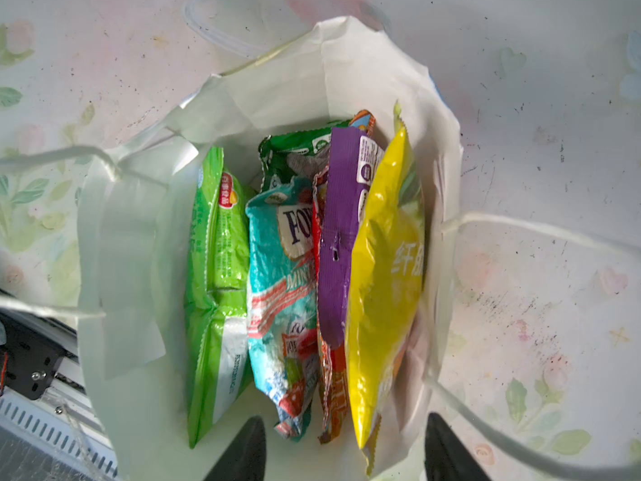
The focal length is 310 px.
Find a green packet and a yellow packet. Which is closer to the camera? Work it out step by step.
Green packet: pixel (216, 305), depth ≈ 19.9 cm
Yellow packet: pixel (388, 246), depth ≈ 13.7 cm
Depths: 13.7 < 19.9
Closer to the camera: yellow packet
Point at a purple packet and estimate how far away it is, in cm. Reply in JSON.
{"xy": [355, 154], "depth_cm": 20.5}
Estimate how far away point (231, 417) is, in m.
0.21
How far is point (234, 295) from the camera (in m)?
0.20
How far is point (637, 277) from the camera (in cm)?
39.2
